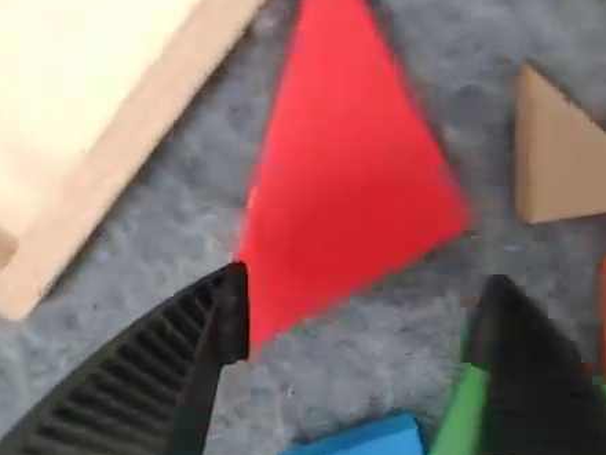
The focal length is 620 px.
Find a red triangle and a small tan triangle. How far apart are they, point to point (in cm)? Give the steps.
Red triangle: at (346, 146), depth ≈ 13.3 cm
Small tan triangle: at (573, 160), depth ≈ 13.3 cm
Difference across the image ≈ 4.8 cm
Depth difference = 13.3 - 13.3 = 0.0 cm
Total distance = sqrt(difference across the image^2 + depth difference^2) = sqrt(4.8^2 + 0.0^2) = 4.8 cm
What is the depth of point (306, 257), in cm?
13.9
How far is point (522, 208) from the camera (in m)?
0.14
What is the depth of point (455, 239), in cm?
14.5
